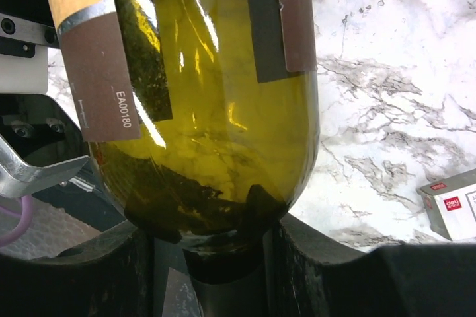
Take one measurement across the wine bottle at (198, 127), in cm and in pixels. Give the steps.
Actual size ~ 6.7 cm
Edges: (80, 127), (318, 127)
Size in pixels = 318 - 80 = 238 px
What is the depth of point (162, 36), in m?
0.06
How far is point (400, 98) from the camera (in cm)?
30.2
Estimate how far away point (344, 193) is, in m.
0.34
